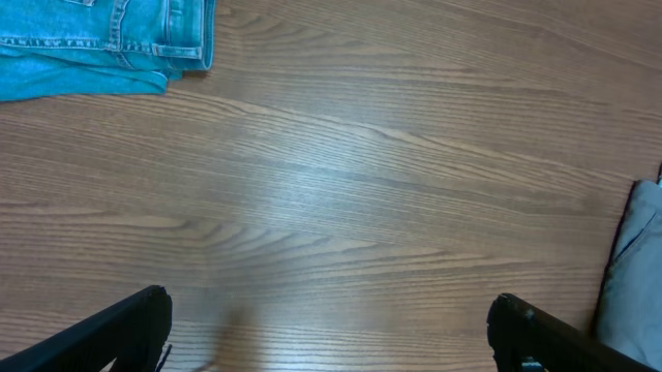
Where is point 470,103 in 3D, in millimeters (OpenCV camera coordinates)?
(213, -128, 517)

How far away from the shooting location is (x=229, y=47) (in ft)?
1.444

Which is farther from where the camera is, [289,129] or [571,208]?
[571,208]

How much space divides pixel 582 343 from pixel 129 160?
0.454 meters

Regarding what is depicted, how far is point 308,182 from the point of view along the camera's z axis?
45.2cm

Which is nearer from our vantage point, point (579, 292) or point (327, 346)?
point (327, 346)

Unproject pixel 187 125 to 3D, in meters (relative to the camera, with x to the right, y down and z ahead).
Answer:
(-0.182, -0.077, 0.423)

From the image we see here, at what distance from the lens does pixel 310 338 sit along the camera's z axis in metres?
0.440

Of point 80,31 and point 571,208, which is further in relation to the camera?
point 571,208

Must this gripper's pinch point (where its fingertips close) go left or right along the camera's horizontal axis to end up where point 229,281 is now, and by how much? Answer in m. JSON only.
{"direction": "left", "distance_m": 0.129}

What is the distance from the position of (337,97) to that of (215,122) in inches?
6.58

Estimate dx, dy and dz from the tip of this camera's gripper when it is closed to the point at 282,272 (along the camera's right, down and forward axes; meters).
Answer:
(-0.063, 0.077, 0.342)

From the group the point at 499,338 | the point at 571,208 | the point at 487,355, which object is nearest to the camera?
the point at 499,338

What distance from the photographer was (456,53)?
51.7 cm

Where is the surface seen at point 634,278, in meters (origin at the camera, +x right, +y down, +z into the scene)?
(0.479, 0.145, 0.527)

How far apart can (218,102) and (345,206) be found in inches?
8.47

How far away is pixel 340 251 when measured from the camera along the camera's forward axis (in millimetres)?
456

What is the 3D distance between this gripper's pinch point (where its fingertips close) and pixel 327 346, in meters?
0.391

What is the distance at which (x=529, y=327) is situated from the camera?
7.7 centimetres

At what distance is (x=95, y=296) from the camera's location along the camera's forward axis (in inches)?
15.27

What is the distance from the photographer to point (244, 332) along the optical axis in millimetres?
422

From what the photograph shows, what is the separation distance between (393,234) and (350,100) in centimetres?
19.7

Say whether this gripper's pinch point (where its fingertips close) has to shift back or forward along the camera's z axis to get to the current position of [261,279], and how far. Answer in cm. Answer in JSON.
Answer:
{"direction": "forward", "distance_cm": 33.5}

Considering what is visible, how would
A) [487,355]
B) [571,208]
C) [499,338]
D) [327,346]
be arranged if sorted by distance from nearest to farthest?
[499,338], [327,346], [487,355], [571,208]

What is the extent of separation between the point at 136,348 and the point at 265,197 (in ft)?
1.182

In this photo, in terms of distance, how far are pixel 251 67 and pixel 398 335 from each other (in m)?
0.417

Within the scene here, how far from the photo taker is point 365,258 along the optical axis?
1.518 feet
